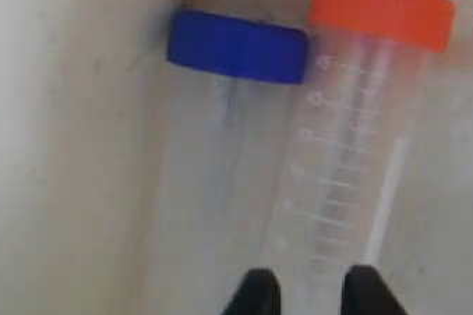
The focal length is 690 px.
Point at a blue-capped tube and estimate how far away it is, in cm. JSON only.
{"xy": [233, 45], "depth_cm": 16.5}
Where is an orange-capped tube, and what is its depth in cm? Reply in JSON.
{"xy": [350, 135], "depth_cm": 17.9}
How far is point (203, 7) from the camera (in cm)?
18.1
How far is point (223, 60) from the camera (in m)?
0.165
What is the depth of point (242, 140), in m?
0.184
